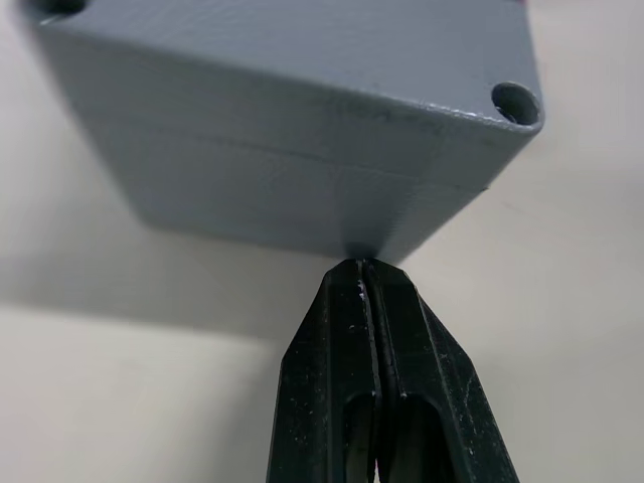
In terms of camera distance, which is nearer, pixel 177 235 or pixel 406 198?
pixel 406 198

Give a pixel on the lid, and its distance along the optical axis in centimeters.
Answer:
[303, 60], 5.1 centimeters

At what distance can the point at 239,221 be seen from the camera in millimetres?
86

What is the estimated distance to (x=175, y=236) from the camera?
0.324 feet

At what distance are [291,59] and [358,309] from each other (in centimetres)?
4.2

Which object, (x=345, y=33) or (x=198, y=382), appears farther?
(x=198, y=382)

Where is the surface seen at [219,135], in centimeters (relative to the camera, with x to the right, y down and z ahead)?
(-1.6, -1.6, 6.1)

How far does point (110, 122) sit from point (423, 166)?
49 mm

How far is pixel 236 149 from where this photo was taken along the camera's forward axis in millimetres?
63

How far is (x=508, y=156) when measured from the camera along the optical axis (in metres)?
0.063

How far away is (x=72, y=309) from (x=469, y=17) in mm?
100

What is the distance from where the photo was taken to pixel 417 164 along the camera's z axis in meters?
0.065

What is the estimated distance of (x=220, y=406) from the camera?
0.087 m

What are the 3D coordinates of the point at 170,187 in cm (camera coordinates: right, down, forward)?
(-2.8, -1.0, 7.4)

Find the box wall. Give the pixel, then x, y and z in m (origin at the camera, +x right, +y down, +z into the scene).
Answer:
(273, 201), at (-0.009, -0.008, 0.076)

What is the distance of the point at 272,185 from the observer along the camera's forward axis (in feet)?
0.234

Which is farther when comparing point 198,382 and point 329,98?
point 198,382

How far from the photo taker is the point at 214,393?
88 mm
